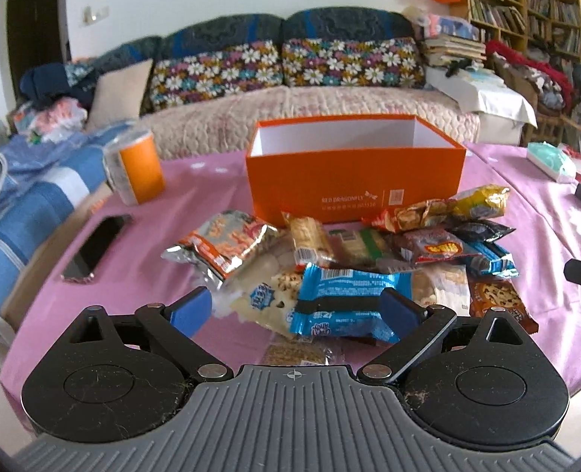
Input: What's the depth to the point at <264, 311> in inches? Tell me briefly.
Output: It's 10.0 in away.
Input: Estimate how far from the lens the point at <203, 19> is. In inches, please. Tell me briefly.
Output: 52.6 in, roughly.
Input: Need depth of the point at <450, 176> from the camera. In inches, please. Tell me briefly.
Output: Close to 12.9 in.
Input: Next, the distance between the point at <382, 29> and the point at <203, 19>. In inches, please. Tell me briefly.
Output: They're about 44.2 in apart.
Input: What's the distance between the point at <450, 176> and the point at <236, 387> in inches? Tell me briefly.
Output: Estimated: 14.7 in.
